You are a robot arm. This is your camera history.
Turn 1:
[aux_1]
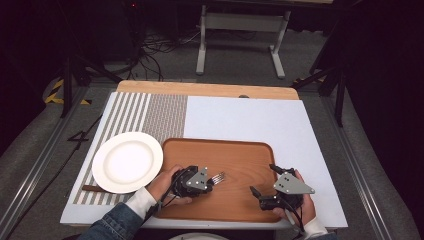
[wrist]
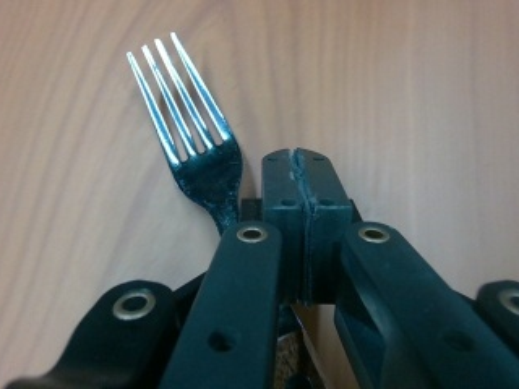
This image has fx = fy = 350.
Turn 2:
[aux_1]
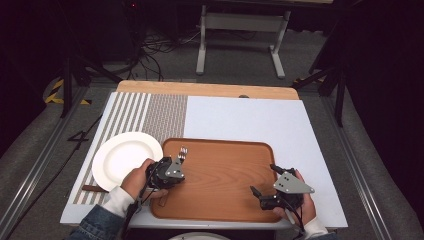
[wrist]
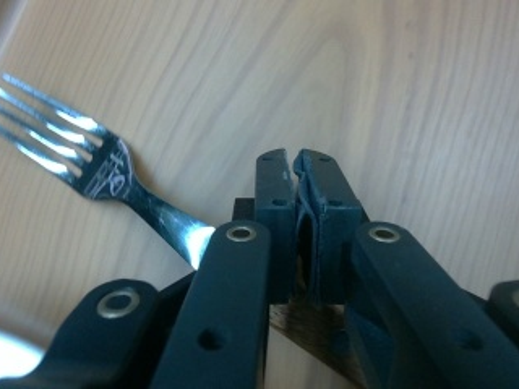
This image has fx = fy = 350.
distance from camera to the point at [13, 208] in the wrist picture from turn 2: 13 cm.
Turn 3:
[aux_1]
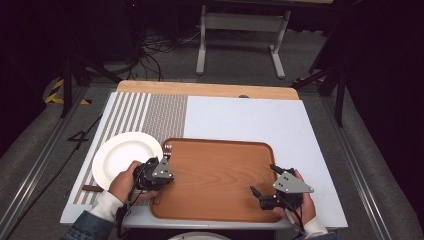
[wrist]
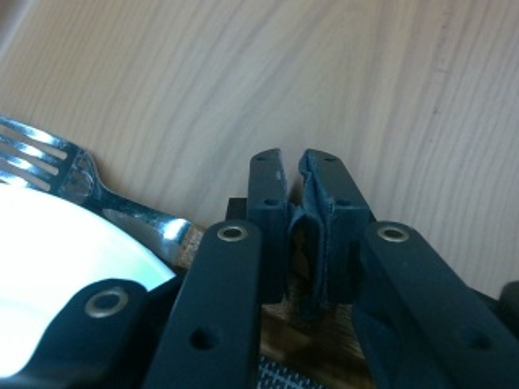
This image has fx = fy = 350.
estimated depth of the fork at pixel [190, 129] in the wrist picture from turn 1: 12 cm.
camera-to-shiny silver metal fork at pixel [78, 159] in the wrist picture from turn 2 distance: 13 cm.
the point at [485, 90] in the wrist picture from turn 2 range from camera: 11 cm.
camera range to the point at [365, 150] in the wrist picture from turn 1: 11 cm.
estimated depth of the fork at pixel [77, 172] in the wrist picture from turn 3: 12 cm.
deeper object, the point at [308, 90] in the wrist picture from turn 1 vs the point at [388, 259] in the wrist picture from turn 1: The point at [308, 90] in the wrist picture from turn 1.
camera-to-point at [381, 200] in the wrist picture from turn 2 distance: 10 cm.
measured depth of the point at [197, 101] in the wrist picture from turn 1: 13 cm.
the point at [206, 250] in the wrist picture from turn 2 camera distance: 7 cm.
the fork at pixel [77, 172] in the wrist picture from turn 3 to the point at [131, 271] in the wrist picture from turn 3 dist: 6 cm.
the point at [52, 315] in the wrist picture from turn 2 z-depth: 12 cm.
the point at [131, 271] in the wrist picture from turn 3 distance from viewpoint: 8 cm.
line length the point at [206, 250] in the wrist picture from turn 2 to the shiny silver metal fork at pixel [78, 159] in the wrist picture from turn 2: 8 cm.
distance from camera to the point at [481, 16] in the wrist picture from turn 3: 11 cm.
